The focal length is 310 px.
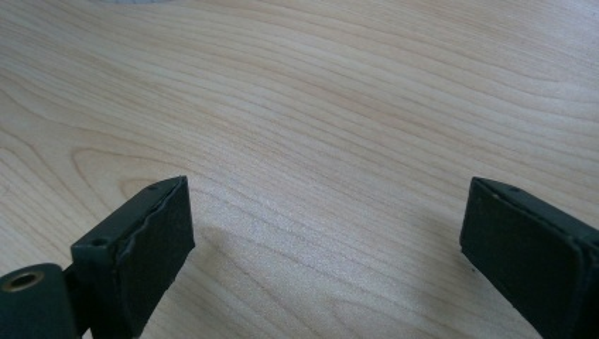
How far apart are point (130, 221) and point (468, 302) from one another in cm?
9.8

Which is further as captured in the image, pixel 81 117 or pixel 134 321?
pixel 81 117

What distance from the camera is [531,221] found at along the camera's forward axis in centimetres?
6.4

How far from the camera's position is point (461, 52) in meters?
0.14

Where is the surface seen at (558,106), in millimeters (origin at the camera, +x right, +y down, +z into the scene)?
(109, -26, 128)

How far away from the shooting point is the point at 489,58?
14.2 cm

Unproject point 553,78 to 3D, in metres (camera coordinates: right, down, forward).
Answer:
(0.113, -0.040, 0.135)

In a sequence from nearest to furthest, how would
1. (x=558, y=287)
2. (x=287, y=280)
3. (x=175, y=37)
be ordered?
(x=558, y=287) < (x=287, y=280) < (x=175, y=37)

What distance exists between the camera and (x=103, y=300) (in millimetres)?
56

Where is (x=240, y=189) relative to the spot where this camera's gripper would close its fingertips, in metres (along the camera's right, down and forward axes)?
(-0.031, 0.001, 0.002)

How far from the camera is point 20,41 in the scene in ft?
0.51

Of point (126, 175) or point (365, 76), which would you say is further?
point (365, 76)

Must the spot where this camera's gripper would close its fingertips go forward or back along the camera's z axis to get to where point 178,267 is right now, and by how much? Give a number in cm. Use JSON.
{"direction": "back", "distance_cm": 3.3}

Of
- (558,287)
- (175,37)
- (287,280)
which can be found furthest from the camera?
(175,37)

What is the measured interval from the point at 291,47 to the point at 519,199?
117mm

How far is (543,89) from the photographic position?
13.3 centimetres

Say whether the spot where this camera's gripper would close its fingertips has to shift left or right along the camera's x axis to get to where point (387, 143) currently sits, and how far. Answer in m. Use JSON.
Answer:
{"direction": "right", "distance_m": 0.027}

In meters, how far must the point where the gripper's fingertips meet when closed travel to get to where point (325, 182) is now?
0.003

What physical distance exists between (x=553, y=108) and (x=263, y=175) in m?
0.12

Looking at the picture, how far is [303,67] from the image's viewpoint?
143 millimetres

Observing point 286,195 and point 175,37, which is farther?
point 175,37

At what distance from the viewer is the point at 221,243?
0.10 metres

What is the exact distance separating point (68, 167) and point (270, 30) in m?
0.11

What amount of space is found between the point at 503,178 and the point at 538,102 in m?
0.04

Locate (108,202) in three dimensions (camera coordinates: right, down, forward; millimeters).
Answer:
(-71, 12, 114)

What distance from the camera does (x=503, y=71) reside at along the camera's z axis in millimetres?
138
